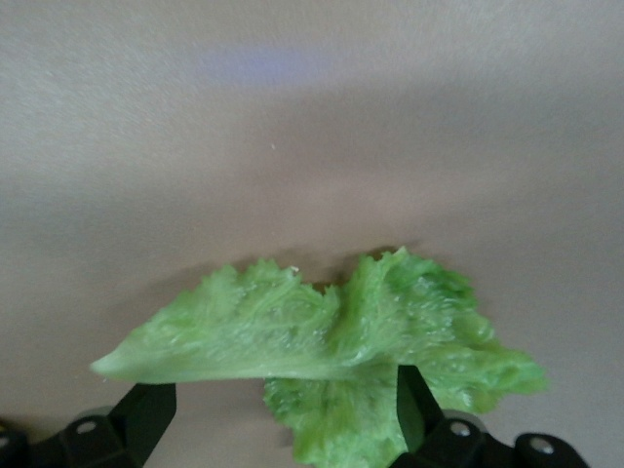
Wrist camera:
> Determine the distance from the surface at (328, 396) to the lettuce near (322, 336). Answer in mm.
It comes to 43mm.
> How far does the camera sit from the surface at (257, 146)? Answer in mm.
The surface at (257, 146) sits about 140mm away.
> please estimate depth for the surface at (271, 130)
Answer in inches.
About 5.4in.
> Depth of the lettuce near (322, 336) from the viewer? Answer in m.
The camera is 0.142m from the lettuce near (322, 336).
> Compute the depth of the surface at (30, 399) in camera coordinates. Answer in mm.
It's about 171mm away.
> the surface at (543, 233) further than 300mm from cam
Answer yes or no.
no
